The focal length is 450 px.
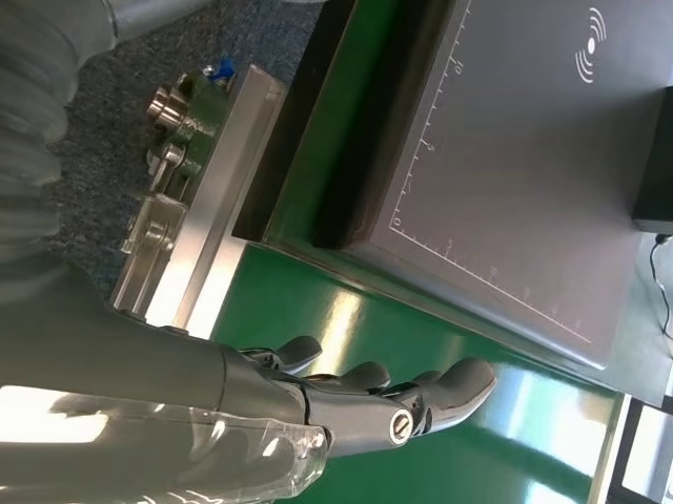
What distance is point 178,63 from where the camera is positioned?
2.919 feet

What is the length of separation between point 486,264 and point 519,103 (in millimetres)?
104

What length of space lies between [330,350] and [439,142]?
18.0cm

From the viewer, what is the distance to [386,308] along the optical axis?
375 mm

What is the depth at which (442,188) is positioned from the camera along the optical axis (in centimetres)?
24.4

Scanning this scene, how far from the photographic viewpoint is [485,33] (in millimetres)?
250

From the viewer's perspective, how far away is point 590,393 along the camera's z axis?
2.188ft

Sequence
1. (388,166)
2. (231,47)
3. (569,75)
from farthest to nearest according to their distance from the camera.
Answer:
(231,47), (569,75), (388,166)

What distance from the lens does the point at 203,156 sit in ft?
0.89

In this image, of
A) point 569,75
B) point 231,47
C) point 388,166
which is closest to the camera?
point 388,166

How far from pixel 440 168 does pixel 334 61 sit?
3.11 inches

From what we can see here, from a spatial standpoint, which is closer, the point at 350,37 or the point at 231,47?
the point at 350,37

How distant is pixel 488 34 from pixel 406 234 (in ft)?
0.42

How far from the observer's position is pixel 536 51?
282mm

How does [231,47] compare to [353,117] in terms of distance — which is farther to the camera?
[231,47]

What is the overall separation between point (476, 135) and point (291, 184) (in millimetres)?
111

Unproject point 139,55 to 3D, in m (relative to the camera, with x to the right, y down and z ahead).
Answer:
(-0.354, -0.357, 0.846)

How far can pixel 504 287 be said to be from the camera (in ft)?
0.96

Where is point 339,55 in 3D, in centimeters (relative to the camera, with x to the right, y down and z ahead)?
(0.2, -10.4, 24.0)

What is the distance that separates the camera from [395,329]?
384 mm

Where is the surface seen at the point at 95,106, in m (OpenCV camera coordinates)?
(-0.419, -0.255, 0.822)
